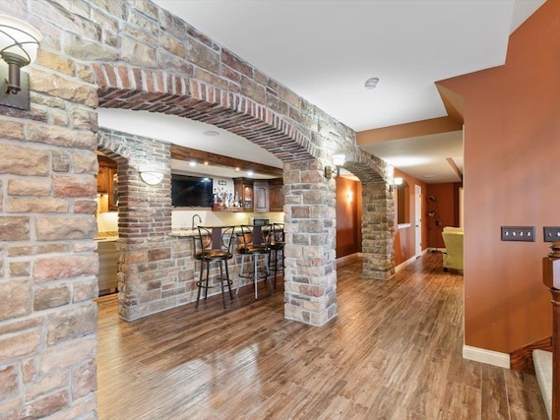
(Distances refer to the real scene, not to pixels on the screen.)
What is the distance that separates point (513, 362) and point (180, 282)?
151 inches

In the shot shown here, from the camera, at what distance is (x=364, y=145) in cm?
433

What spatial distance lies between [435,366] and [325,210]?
1831mm

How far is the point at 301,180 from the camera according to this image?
137 inches

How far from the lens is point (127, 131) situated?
3.67 meters

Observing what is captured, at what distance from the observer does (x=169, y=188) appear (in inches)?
161

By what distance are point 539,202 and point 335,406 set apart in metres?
2.22

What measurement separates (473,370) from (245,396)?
188cm

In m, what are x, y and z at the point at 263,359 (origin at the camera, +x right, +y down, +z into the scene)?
(-0.15, 1.34, 2.60)

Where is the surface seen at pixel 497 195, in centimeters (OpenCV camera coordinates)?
(185, -13, 244)

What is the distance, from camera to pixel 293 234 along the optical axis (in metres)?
3.52

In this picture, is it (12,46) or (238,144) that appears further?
(238,144)

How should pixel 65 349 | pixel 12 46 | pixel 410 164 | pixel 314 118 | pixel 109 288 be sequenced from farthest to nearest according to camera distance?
1. pixel 410 164
2. pixel 109 288
3. pixel 314 118
4. pixel 65 349
5. pixel 12 46

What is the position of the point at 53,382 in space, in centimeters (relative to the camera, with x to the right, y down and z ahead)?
(-98, 75, 127)

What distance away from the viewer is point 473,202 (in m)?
2.54

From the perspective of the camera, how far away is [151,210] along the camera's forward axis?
12.7ft

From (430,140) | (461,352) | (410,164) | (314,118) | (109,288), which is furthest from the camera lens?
(410,164)

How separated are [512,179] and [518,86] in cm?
78

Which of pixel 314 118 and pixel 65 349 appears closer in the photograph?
pixel 65 349

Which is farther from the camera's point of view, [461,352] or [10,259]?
[461,352]

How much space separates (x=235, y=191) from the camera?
8.14m

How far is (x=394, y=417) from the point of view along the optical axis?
1866 millimetres

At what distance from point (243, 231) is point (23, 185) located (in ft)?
11.7
